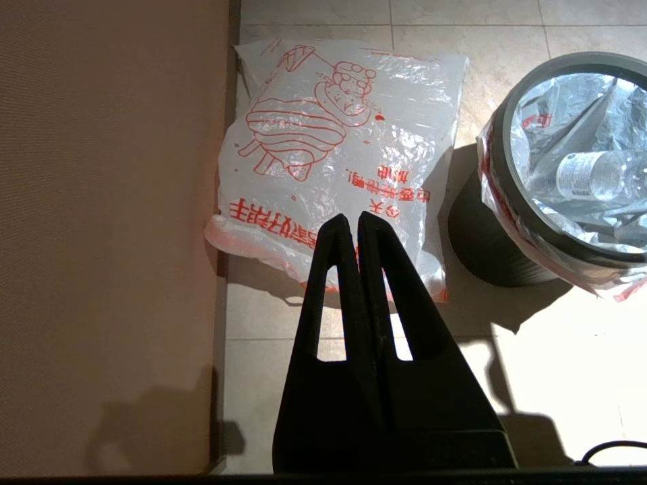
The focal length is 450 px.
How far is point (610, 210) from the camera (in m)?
0.557
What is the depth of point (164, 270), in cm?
44.5
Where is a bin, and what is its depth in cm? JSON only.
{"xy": [482, 249], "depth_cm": 68.6}
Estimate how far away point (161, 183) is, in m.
0.436
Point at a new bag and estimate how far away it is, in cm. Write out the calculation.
Pixel: (329, 154)
Edge pixels: (221, 151), (445, 177)
Size in pixels = √((445 − 221)² + (177 − 151)²) = 226 px
True size ≈ 36.8 cm
Distance = focal length × true size ÷ size in pixels = 450 × 36.8 ÷ 226 = 73.3 cm
